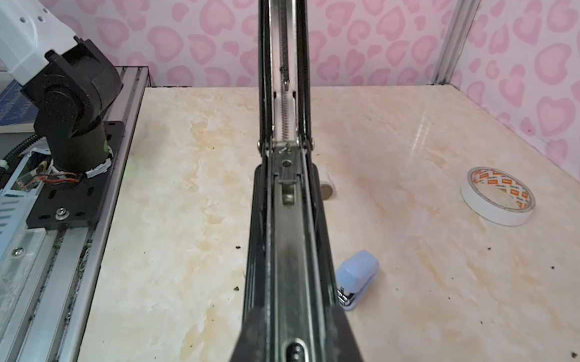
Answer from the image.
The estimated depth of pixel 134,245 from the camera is 0.380 m.
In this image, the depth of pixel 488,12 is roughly 0.716 m.
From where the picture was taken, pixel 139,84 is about 0.640 m away.
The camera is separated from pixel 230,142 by 0.536 m.
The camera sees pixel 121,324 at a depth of 0.321 m.
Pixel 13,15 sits 0.317 m from the camera.
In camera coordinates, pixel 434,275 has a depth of 0.393 m.
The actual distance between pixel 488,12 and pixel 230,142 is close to 0.649 m.
